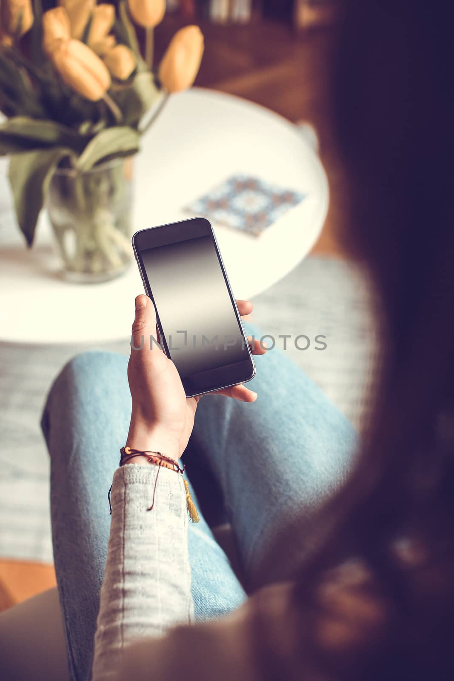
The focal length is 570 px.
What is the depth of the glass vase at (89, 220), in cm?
75.3
